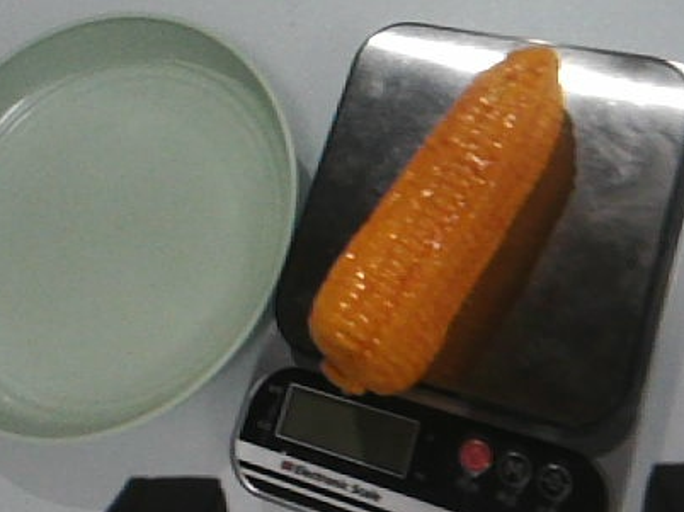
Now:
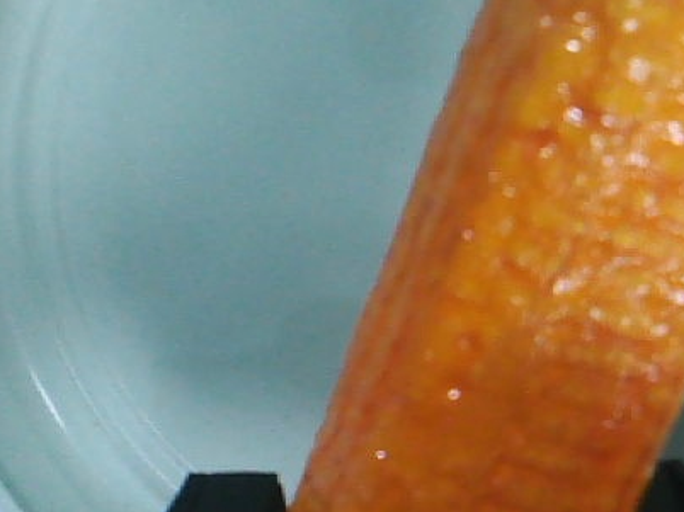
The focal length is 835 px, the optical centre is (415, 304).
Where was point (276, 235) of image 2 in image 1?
[58, 252]
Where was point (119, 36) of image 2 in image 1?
[13, 171]
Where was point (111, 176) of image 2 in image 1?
out of view
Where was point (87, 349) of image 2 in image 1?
out of view
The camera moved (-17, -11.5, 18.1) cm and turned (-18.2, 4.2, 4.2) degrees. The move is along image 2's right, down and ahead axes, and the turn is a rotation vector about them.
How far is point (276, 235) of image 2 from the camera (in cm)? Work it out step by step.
In image 1: (58, 252)
Lens distortion: small
Without the rotation = (58, 252) rotated by (18.2, -4.2, -4.2) degrees = (-59, -4)
Parallax in x = -59 - 276 = -335 px
Pixels from centre = -59 - 415 = -474 px
Depth = (focal length · move right - pixels from centre · move ahead) / parallax = (835 · (-17) - (-474) · 18.1) / (-335) = (-14195 - (-8579.4)) / (-335) = -5615.6 / (-335) = 16.8 cm
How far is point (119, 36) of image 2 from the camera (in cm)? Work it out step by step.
In image 1: (13, 171)
Lens distortion: small
Without the rotation = (13, 171) rotated by (18.2, -4.2, -4.2) degrees = (-135, -100)
Parallax in x = -135 - 119 = -254 px
Pixels from centre = -135 - 415 = -550 px
Depth = (focal length · move right - pixels from centre · move ahead) / parallax = (835 · (-17) - (-550) · 18.1) / (-254) = (-14195 - (-9955)) / (-254) = -4240 / (-254) = 16.7 cm
